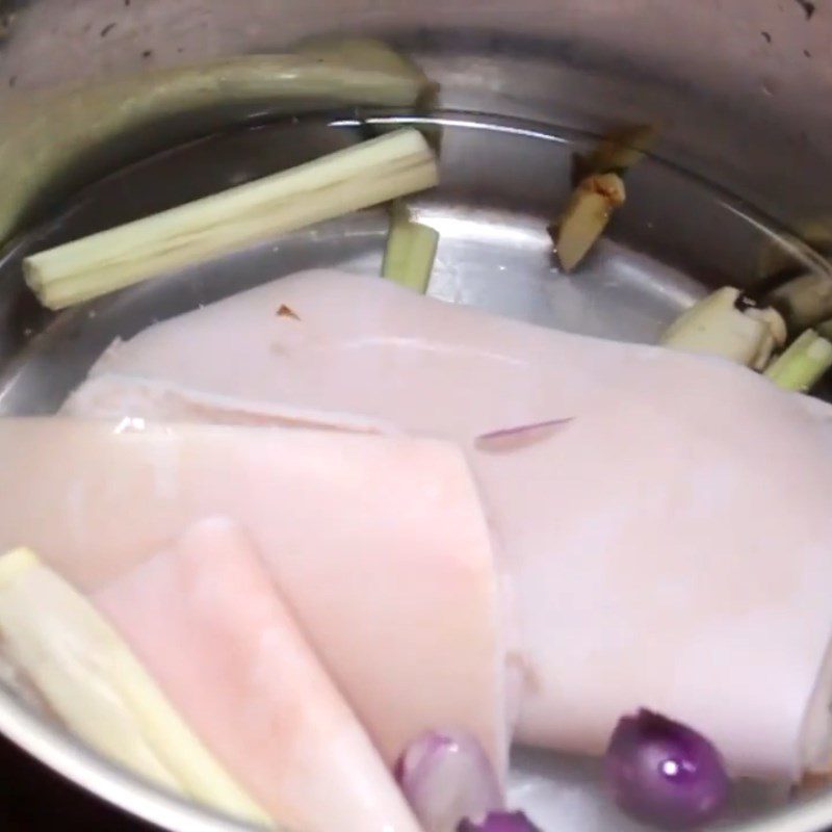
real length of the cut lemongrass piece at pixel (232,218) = 100 millimetres
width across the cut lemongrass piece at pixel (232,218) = 14 millimetres
